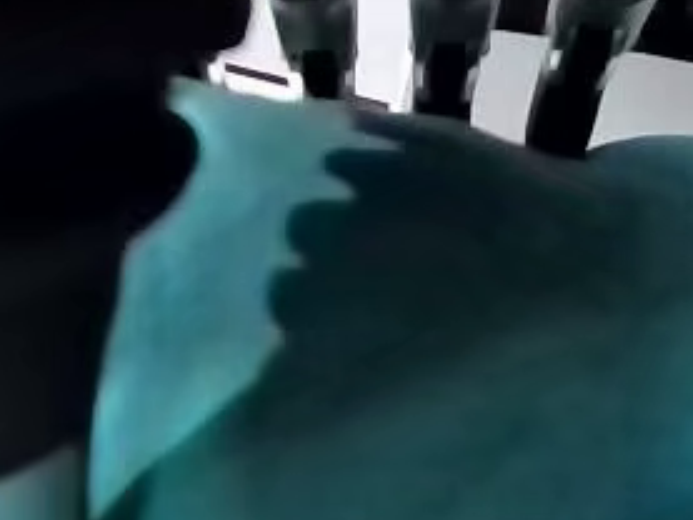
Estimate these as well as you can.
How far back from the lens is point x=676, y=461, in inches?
4.3 in
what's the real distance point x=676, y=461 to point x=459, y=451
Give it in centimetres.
3.3 cm
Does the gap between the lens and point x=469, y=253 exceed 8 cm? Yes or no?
Yes
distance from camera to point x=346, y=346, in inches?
4.6 in
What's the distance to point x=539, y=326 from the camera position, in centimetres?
12.0 cm
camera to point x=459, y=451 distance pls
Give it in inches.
4.2 in
